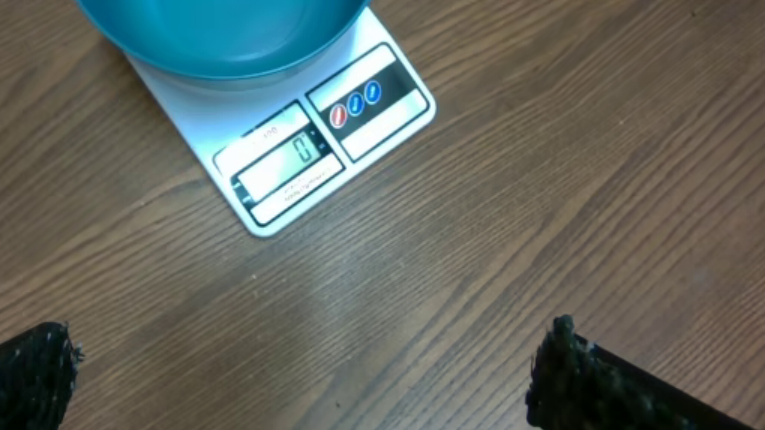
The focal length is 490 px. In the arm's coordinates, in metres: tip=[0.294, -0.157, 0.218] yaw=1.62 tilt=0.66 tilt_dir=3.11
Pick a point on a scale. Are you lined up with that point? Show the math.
Scale: pixel (326, 134)
Going straight down, the gripper lands at: (286, 301)
Gap right in the image ≈ 0.022 m
Gap up in the image ≈ 0.107 m
Image right, in the arm's axes = (cos(yaw), sin(yaw)) = (cos(1.62), sin(1.62)) = (-0.049, 0.999)
Image up, in the arm's axes = (-sin(yaw), cos(yaw)) = (-0.999, -0.049)
Move = gap right × image right + gap up × image up = 0.022 × (-0.049, 0.999) + 0.107 × (-0.999, -0.049) = (-0.108, 0.017) m
Goal = tip + move = (0.294, -0.157) + (-0.108, 0.017) = (0.186, -0.140) m
Length of the move = √((-0.108)² + 0.017²) = 0.109 m
Lined up (within 0.02 m)? 0.109 ≥ 0.02, so no
